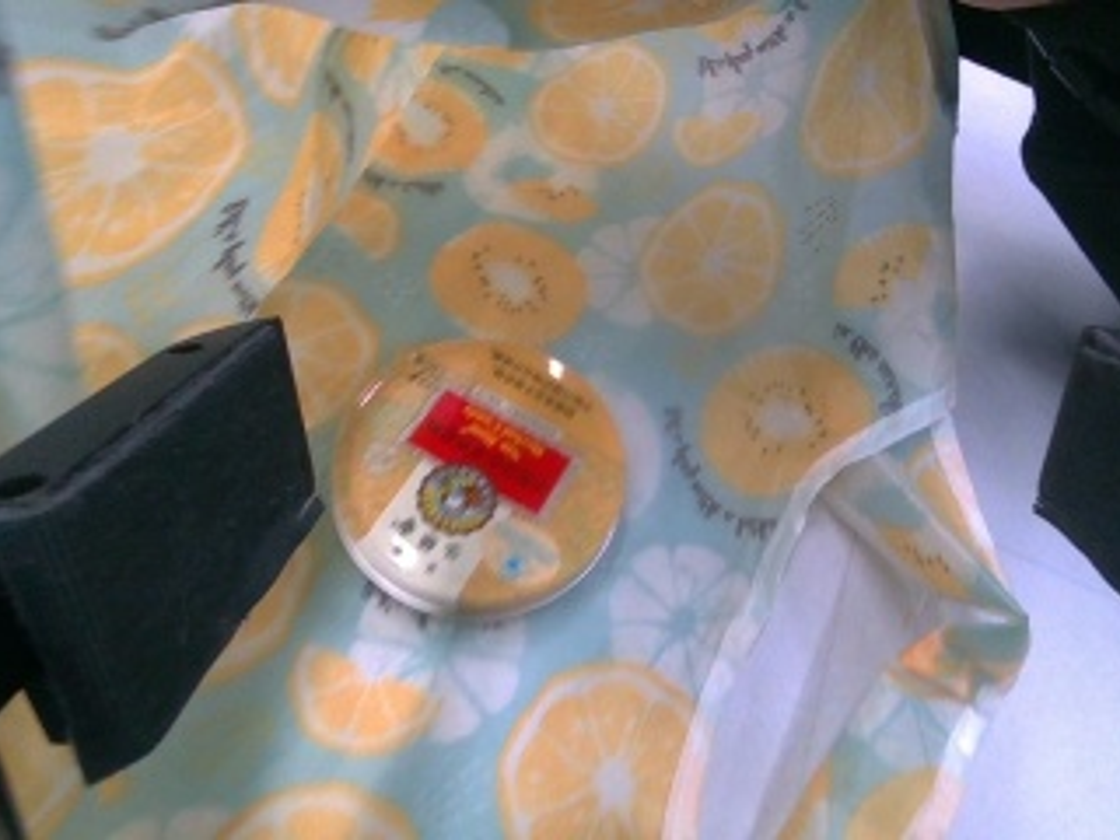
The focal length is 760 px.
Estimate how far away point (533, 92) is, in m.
0.278
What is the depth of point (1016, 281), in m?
0.302
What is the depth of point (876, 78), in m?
0.207
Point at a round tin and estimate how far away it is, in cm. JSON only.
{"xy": [481, 484], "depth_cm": 18.0}
